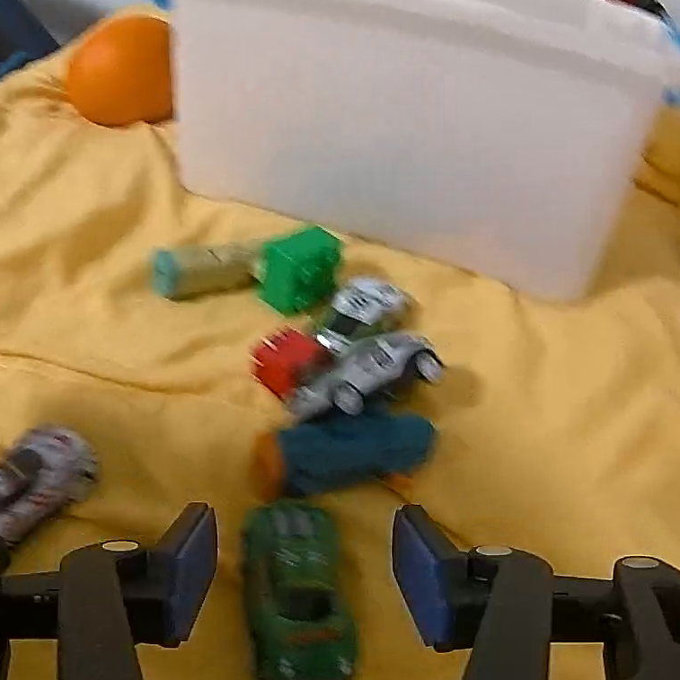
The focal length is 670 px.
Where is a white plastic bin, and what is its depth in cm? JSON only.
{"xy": [465, 113], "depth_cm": 27.7}
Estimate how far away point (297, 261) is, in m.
0.279
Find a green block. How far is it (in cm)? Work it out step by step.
Pixel: (301, 263)
Endpoints: (300, 229), (300, 311)
Span in the image = 311 - 229 = 82 px
Real span ≈ 3.6 cm
Depth = focal length × real span / span in the image = 670 × 3.6 / 82 = 29.4 cm
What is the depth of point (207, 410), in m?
0.243
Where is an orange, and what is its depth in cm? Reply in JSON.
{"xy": [116, 77], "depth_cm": 40.7}
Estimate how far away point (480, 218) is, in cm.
30.8
